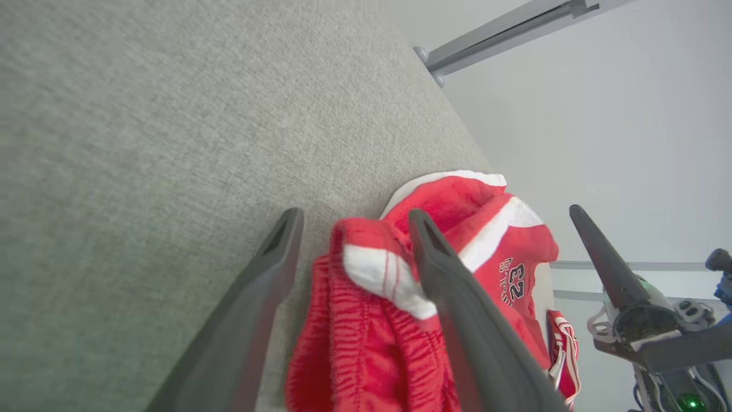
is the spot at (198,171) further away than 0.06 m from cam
Yep
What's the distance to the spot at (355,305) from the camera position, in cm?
10.3
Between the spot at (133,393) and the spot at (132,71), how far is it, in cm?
10.0
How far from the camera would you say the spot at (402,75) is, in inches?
8.6
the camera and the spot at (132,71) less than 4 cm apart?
Nope
